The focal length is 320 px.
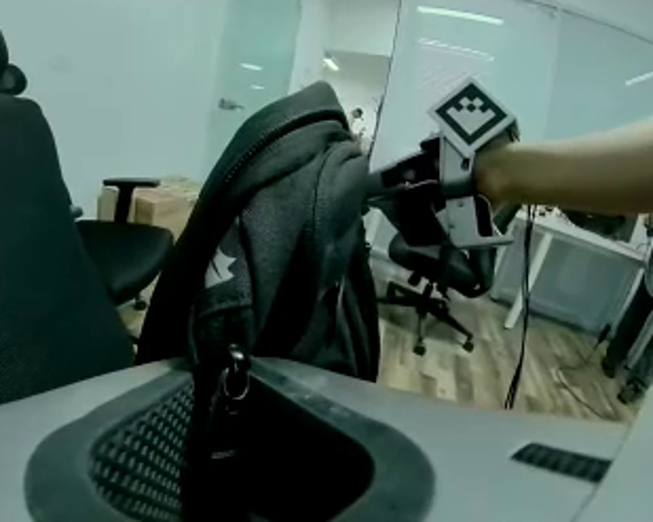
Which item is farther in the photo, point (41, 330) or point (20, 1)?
point (20, 1)

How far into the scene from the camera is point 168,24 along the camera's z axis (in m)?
1.418

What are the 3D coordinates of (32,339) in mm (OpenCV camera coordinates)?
(-335, 112, 276)

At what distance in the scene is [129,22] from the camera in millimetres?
1164

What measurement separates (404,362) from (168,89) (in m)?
2.087

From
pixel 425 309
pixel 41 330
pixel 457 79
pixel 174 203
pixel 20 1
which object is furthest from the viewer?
pixel 457 79

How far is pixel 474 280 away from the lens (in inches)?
72.00

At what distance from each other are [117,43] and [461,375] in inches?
99.30

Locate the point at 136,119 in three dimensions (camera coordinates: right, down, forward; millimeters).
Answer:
(-1061, -812, 1485)

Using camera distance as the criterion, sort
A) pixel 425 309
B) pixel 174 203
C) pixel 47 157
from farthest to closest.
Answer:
pixel 425 309 → pixel 174 203 → pixel 47 157

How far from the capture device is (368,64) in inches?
111.23

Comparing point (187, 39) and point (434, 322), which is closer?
point (187, 39)

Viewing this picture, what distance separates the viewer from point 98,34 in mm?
1025

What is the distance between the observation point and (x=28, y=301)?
0.919 ft

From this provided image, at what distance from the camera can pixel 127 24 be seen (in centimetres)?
115.6

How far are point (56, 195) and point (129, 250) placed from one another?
64.9 centimetres

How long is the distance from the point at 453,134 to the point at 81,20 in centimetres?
165.2

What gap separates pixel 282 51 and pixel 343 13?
74.7 cm

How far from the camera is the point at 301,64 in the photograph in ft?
9.444

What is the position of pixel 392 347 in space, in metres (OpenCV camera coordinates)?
(0.358, 0.464, 1.802)

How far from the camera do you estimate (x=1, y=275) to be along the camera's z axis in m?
0.247

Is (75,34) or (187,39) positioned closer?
(75,34)

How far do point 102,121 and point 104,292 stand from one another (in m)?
1.395
